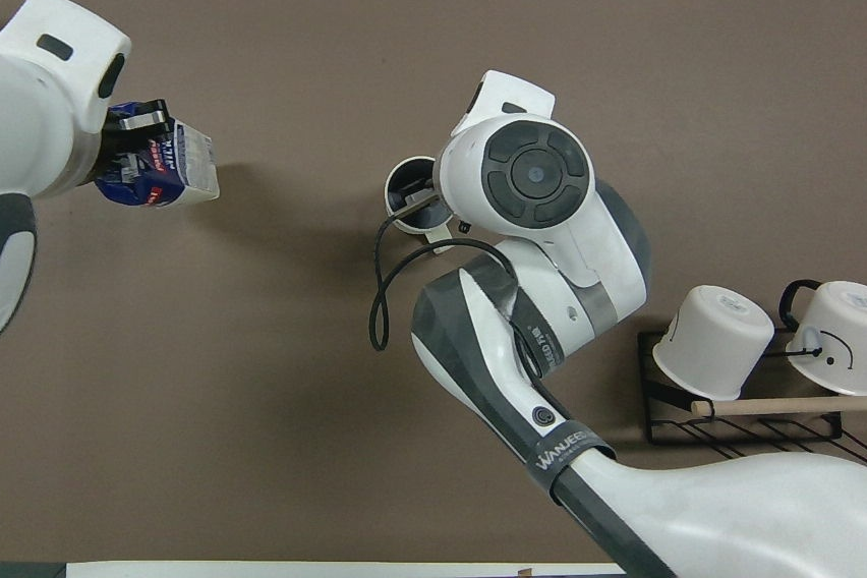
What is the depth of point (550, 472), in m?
0.415
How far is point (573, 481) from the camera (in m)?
0.408
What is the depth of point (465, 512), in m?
0.816
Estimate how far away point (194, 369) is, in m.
0.838
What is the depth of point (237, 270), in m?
0.849
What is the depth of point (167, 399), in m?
0.837
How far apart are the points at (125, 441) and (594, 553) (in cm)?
56.7
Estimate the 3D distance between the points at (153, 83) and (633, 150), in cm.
60.7
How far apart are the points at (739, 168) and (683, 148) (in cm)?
7.3
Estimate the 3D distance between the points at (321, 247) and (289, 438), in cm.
22.9
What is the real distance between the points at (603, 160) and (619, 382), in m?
0.270
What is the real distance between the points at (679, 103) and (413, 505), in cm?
58.9
